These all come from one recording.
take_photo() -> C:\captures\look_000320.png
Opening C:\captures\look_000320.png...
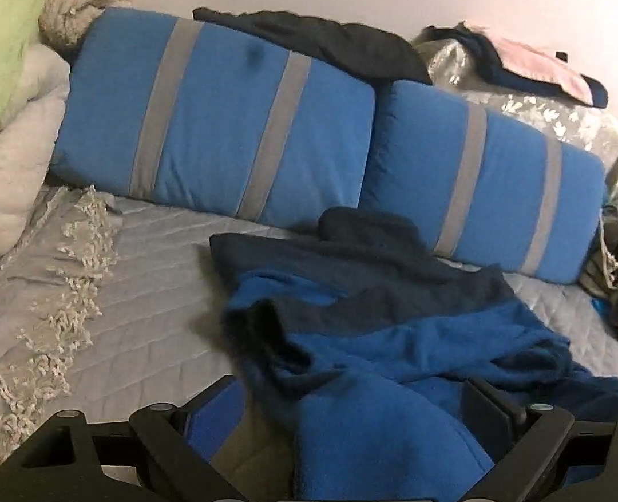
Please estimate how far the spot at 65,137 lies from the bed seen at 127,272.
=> roughly 265 millimetres
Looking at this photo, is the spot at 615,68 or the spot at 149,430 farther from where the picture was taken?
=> the spot at 615,68
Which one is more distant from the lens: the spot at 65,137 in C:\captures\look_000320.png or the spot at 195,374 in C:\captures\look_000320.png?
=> the spot at 65,137 in C:\captures\look_000320.png
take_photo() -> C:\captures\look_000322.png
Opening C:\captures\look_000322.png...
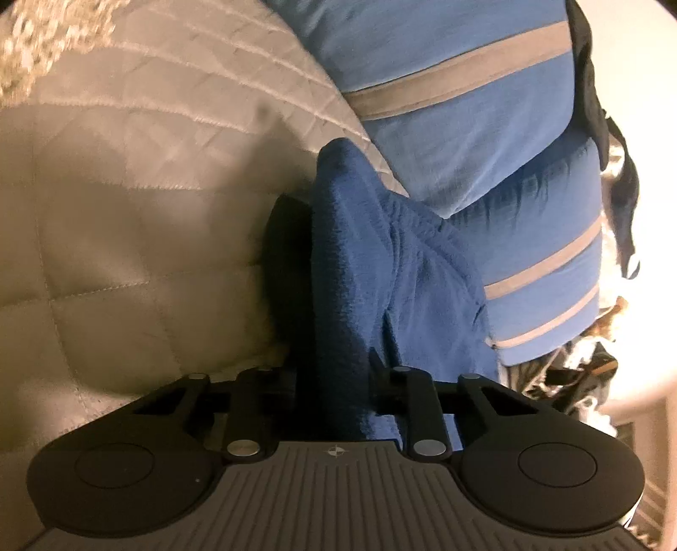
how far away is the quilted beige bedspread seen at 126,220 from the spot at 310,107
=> roughly 194 millimetres
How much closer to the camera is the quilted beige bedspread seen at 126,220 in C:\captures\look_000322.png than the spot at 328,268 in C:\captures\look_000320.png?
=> 480 millimetres
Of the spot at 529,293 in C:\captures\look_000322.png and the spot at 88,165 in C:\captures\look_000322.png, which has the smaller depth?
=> the spot at 88,165 in C:\captures\look_000322.png
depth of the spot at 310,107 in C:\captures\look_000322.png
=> roughly 235 millimetres
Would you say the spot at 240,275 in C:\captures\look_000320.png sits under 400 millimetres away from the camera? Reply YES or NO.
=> NO
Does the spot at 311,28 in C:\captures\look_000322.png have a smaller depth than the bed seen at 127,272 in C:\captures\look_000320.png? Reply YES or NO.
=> YES
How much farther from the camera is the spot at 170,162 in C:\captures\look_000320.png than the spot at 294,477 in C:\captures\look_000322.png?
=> 597 millimetres
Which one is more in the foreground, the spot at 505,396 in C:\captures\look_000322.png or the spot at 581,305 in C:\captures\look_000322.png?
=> the spot at 505,396 in C:\captures\look_000322.png
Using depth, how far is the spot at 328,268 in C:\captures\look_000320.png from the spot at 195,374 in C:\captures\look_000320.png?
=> roughly 252 millimetres
